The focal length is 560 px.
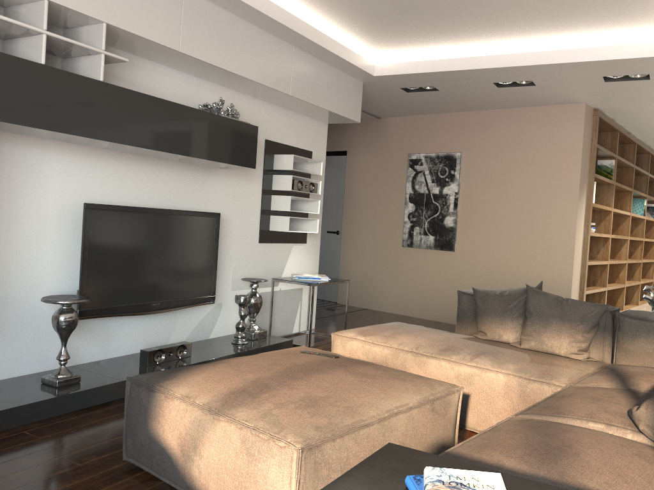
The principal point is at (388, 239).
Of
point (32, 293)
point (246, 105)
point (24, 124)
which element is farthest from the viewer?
point (246, 105)

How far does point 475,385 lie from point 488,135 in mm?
3991

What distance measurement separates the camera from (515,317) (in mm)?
3455

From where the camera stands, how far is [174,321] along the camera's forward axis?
4.13 m

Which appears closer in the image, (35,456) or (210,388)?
(210,388)

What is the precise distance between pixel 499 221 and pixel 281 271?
8.29ft

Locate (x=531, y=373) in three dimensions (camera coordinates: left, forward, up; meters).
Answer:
(-0.73, 2.87, -0.68)

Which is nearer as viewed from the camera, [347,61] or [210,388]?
[210,388]

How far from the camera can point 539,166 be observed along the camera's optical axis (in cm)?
603

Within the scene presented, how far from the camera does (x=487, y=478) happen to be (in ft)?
3.63

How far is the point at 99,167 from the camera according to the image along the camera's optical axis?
11.5 ft

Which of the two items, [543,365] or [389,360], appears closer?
[543,365]

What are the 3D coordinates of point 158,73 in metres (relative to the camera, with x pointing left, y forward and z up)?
(1.58, 3.85, 1.14)

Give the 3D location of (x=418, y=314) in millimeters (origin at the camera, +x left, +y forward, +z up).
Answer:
(-366, 6901, -928)

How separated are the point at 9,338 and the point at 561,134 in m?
5.08

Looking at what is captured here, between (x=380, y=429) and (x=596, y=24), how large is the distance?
3.46m

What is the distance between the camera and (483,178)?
21.1ft

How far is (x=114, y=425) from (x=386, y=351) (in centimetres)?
149

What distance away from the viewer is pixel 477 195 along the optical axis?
646 centimetres

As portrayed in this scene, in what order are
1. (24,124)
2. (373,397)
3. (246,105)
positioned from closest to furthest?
(373,397) → (24,124) → (246,105)

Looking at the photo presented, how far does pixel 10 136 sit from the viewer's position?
3.03 m

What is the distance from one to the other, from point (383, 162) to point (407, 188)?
0.54 metres

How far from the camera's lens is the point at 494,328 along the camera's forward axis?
137 inches
